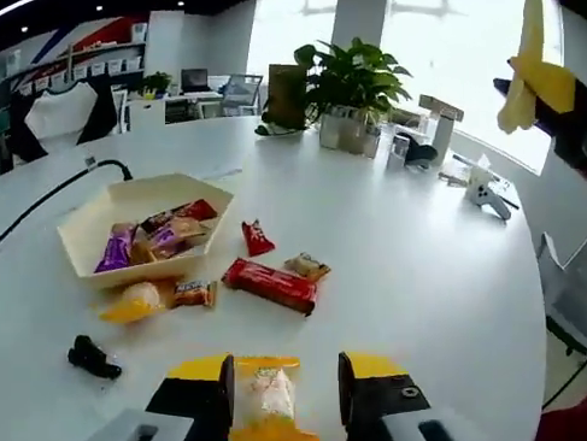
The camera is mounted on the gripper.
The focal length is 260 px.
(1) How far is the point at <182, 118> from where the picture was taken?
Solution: ~322.6 centimeters
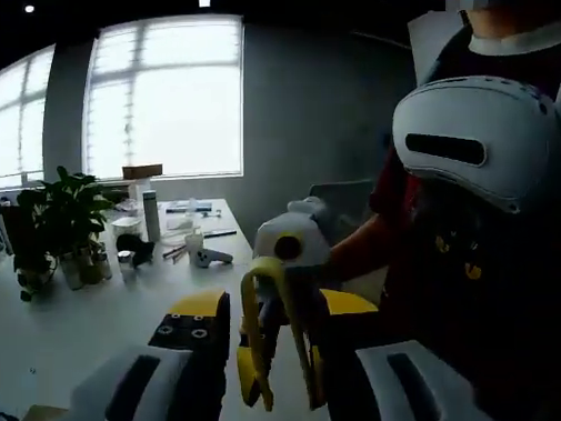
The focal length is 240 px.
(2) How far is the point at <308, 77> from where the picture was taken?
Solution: ~217.3 centimeters
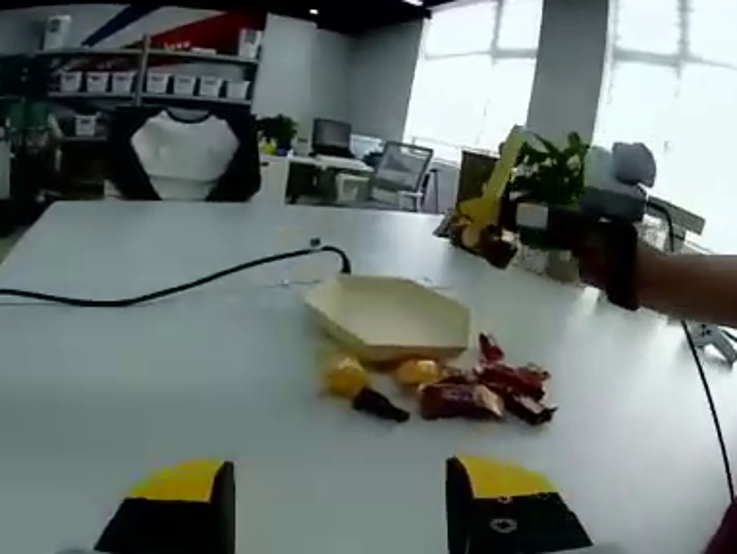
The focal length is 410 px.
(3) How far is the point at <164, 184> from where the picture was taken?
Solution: ~100.0 centimeters
